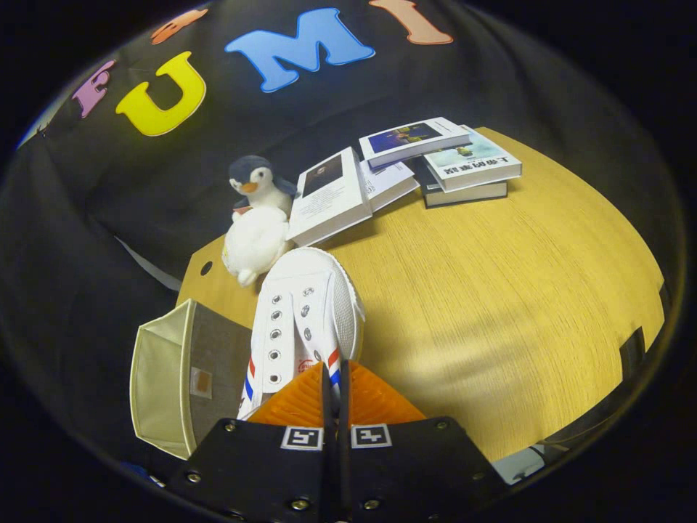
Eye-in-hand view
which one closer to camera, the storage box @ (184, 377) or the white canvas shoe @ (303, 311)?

the white canvas shoe

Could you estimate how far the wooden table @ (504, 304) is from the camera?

about 269 millimeters

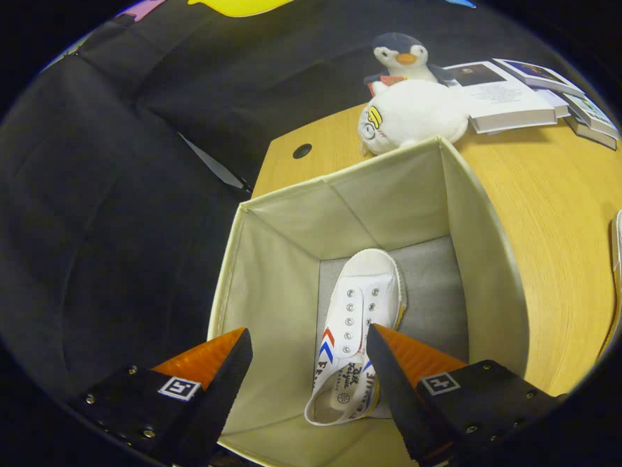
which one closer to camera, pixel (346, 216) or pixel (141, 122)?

pixel (346, 216)

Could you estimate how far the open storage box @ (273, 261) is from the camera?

about 243 millimeters

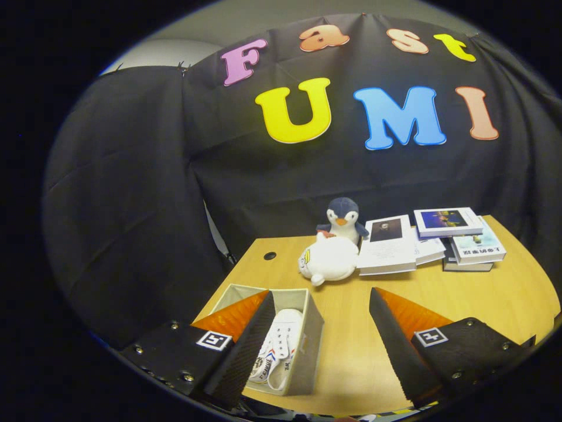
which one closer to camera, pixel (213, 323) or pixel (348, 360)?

pixel (213, 323)

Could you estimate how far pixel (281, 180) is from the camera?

about 858 millimeters

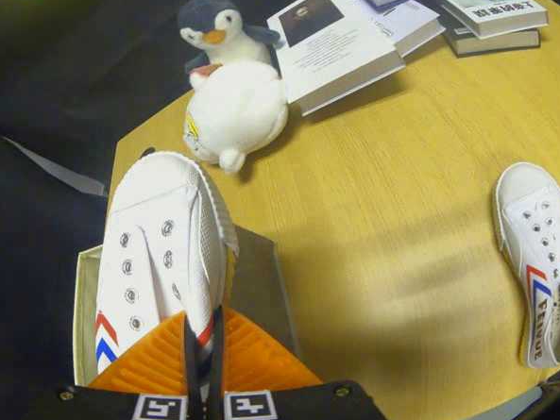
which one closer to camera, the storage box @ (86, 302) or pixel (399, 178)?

the storage box @ (86, 302)

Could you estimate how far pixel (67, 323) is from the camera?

about 756 millimeters

